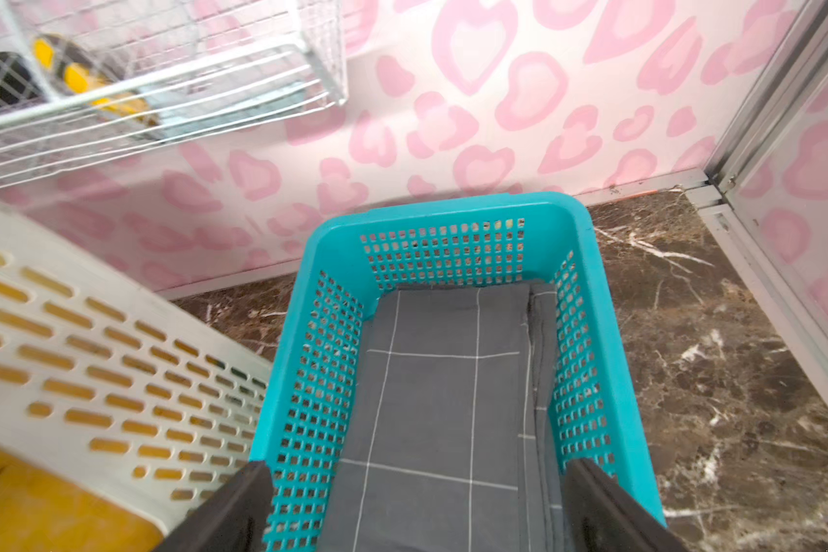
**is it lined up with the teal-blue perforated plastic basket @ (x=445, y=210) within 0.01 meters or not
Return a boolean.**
false

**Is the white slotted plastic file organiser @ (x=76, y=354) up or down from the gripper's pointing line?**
Go down.

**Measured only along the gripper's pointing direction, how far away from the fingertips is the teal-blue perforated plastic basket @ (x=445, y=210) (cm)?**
The teal-blue perforated plastic basket @ (x=445, y=210): 25.2 centimeters.

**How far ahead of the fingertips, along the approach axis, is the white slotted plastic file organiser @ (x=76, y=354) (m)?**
0.094 meters or so.

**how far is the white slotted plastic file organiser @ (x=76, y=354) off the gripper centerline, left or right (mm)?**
Should be 201 millimeters left.

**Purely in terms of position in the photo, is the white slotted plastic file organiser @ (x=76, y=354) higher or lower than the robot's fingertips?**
The white slotted plastic file organiser @ (x=76, y=354) is higher in the photo.

